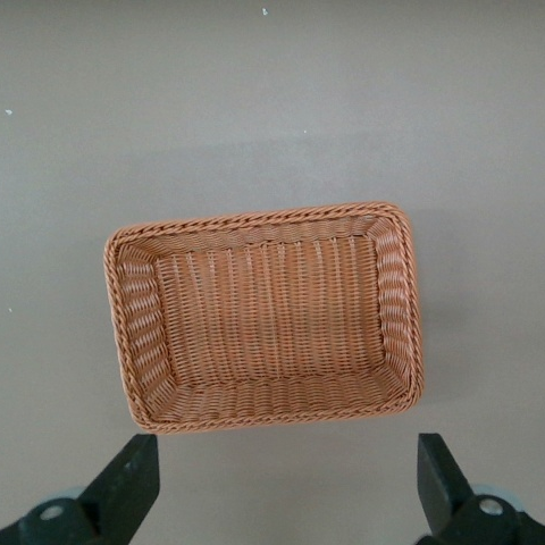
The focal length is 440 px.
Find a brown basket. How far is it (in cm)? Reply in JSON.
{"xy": [266, 317], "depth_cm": 55.3}
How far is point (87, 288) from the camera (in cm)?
55.5
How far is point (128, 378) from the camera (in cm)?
50.3
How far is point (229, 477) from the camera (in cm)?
58.4
